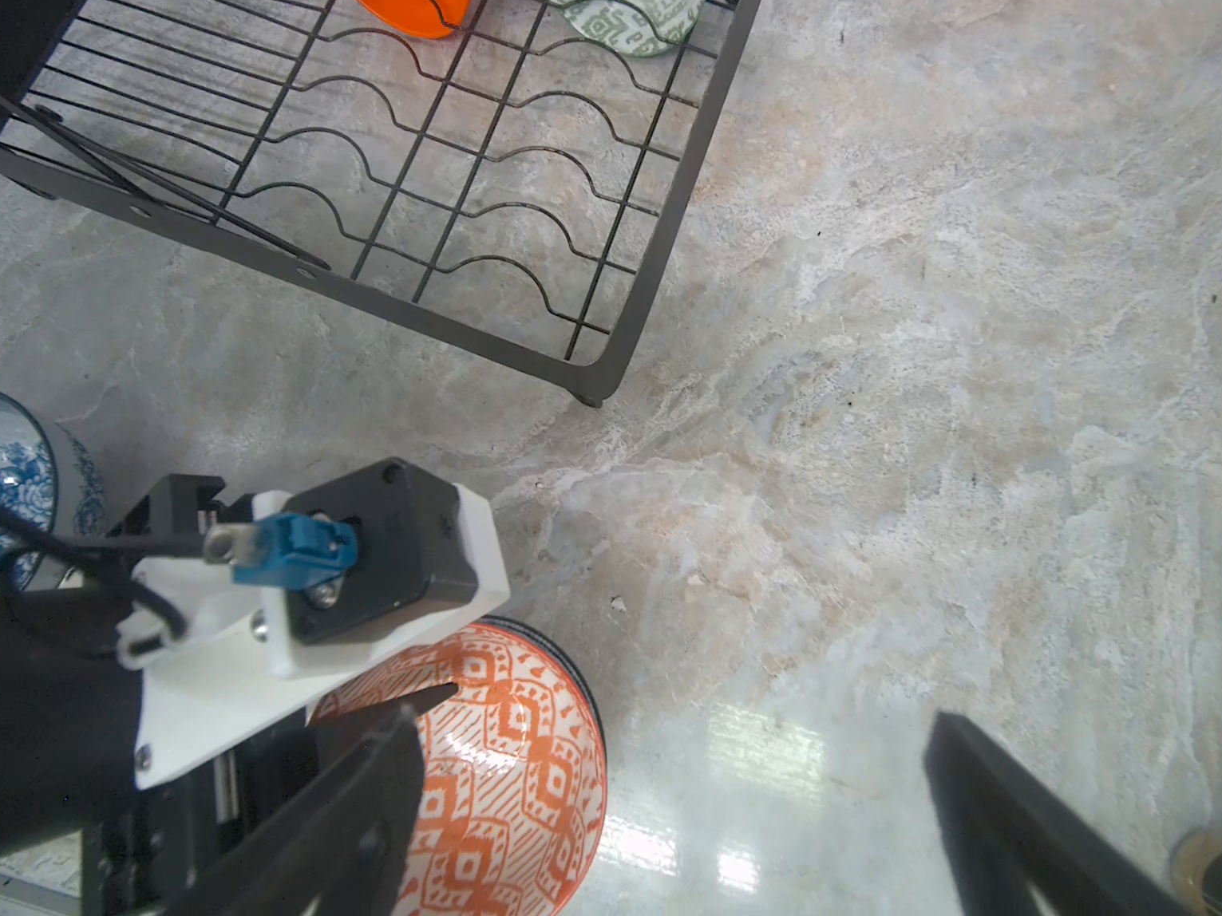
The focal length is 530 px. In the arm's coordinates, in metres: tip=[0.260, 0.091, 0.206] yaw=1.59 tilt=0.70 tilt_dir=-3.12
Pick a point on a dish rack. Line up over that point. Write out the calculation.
Dish rack: at (458, 183)
Going straight down, the gripper lands at: (670, 630)
Error right in the picture ≈ -0.128 m
Error up in the picture ≈ 0.246 m
Picture right, in the arm's axes = (cos(yaw), sin(yaw)) = (cos(1.59), sin(1.59)) = (-0.019, 1.000)
Picture up, in the arm's axes = (-sin(yaw), cos(yaw)) = (-1.000, -0.019)
Move = error right × picture right + error up × picture up = -0.128 × (-0.019, 1.000) + 0.246 × (-1.000, -0.019) = (-0.244, -0.133) m
Target = tip + move = (0.260, 0.091) + (-0.244, -0.133) = (0.016, -0.042) m
Length of the move = √((-0.244)² + (-0.133)²) = 0.278 m
Lined up already (within 0.02 m)? 0.278 ≥ 0.02, so no
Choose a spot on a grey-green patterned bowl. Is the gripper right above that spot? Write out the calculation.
Grey-green patterned bowl: at (613, 20)
Going straight down, the gripper lands at: (670, 630)
Error right in the picture ≈ -0.034 m
Error up in the picture ≈ 0.340 m
Picture right, in the arm's axes = (cos(yaw), sin(yaw)) = (cos(1.59), sin(1.59)) = (-0.019, 1.000)
Picture up, in the arm's axes = (-sin(yaw), cos(yaw)) = (-1.000, -0.019)
Move = error right × picture right + error up × picture up = -0.034 × (-0.019, 1.000) + 0.340 × (-1.000, -0.019) = (-0.339, -0.040) m
Target = tip + move = (0.260, 0.091) + (-0.339, -0.040) = (-0.079, 0.051) m
Length of the move = √((-0.339)² + (-0.040)²) = 0.341 m
Lined up (within 0.02 m)? 0.341 ≥ 0.02, so no
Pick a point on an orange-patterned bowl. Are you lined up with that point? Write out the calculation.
Orange-patterned bowl: at (512, 807)
Going straight down, the gripper lands at: (670, 630)
Error right in the picture ≈ -0.060 m
Error up in the picture ≈ -0.054 m
Picture right, in the arm's axes = (cos(yaw), sin(yaw)) = (cos(1.59), sin(1.59)) = (-0.019, 1.000)
Picture up, in the arm's axes = (-sin(yaw), cos(yaw)) = (-1.000, -0.019)
Move = error right × picture right + error up × picture up = -0.060 × (-0.019, 1.000) + (-0.054) × (-1.000, -0.019) = (0.055, -0.059) m
Target = tip + move = (0.260, 0.091) + (0.055, -0.059) = (0.315, 0.032) m
Length of the move = √(0.055² + (-0.059)²) = 0.081 m
Lined up (within 0.02 m)? 0.081 ≥ 0.02, so no
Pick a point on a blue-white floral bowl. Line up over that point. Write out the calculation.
Blue-white floral bowl: at (43, 479)
Going straight down, the gripper lands at: (670, 630)
Error right in the picture ≈ -0.285 m
Error up in the picture ≈ 0.067 m
Picture right, in the arm's axes = (cos(yaw), sin(yaw)) = (cos(1.59), sin(1.59)) = (-0.019, 1.000)
Picture up, in the arm's axes = (-sin(yaw), cos(yaw)) = (-1.000, -0.019)
Move = error right × picture right + error up × picture up = -0.285 × (-0.019, 1.000) + 0.067 × (-1.000, -0.019) = (-0.062, -0.286) m
Target = tip + move = (0.260, 0.091) + (-0.062, -0.286) = (0.198, -0.195) m
Length of the move = √((-0.062)² + (-0.286)²) = 0.293 m
Lined up already (within 0.02 m)? 0.293 ≥ 0.02, so no
